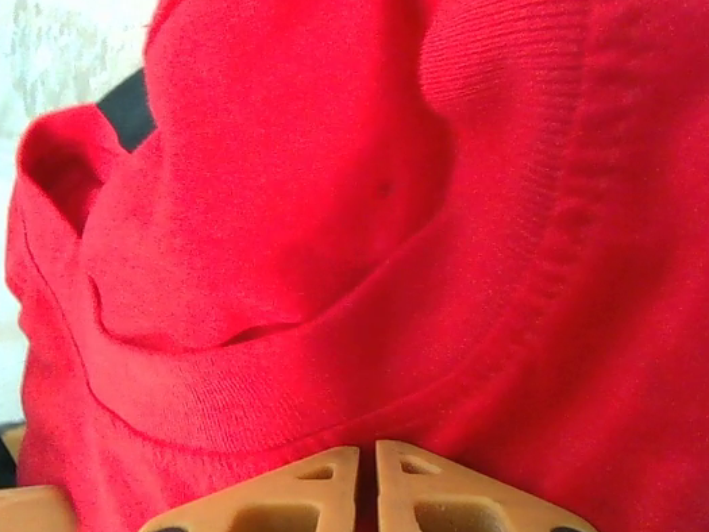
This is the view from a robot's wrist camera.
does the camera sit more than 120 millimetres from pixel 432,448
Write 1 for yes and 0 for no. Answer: 0
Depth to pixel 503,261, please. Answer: around 81 millimetres
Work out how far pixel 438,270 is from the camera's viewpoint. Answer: around 88 millimetres
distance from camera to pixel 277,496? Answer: around 72 millimetres
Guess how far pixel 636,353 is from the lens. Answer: around 75 millimetres
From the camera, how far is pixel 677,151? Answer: around 72 millimetres
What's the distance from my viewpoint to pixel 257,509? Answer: around 71 millimetres
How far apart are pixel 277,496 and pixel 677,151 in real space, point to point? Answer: around 73 millimetres
